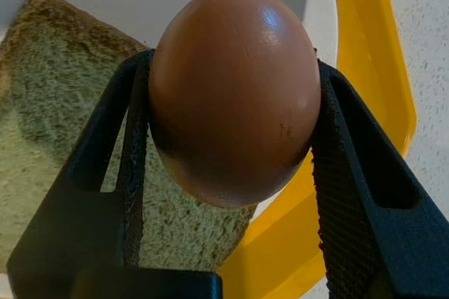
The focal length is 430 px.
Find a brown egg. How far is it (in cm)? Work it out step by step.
Location: (235, 72)
Edges: (150, 101), (319, 90)
Size in pixels = √((319 - 150)² + (101 - 90)²) = 169 px
Physical size ≈ 3.9 cm
Distance = focal length × physical size / size in pixels = 430 × 3.9 / 169 = 9.9 cm
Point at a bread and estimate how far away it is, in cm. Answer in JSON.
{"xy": [63, 51], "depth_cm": 14.4}
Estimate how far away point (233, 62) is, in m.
0.091
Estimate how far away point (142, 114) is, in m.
0.100
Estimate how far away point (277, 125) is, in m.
0.092
